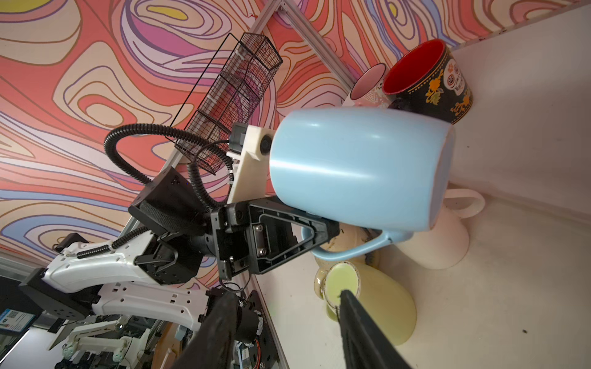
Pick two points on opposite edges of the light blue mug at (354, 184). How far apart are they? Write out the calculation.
Actual span ≈ 10.9 cm
Endpoints: (272, 184), (446, 184)
Apparent span = 446 − 272 = 174 px
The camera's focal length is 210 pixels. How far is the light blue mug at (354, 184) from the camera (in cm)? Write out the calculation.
Distance = focal length × actual span / apparent span = 210 × 10.9 / 174 = 13.2 cm
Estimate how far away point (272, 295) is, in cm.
52.9
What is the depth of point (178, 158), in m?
0.65
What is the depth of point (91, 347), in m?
1.03
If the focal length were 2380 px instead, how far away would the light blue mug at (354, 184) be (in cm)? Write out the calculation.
Distance = focal length × actual span / apparent span = 2380 × 10.9 / 174 = 149.1 cm
